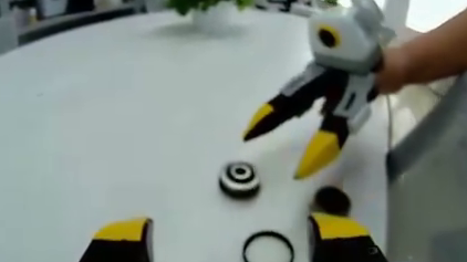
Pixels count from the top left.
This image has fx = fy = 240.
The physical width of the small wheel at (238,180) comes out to 0.039 m.
